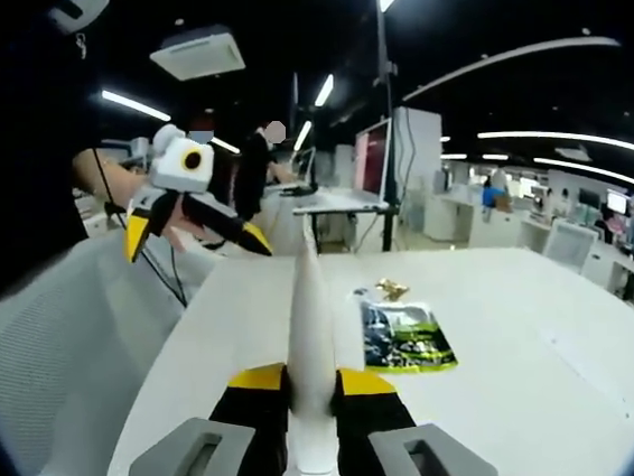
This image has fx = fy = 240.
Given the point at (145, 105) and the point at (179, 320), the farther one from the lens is the point at (145, 105).
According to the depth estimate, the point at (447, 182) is 355.3 centimetres from the camera.
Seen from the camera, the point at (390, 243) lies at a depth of 83.5 centimetres.
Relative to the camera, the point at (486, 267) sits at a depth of 53.8 centimetres.
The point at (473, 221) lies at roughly 251.8 centimetres from the camera.
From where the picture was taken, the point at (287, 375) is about 8.9 centimetres away.
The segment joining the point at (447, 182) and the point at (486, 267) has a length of 364.5 centimetres.
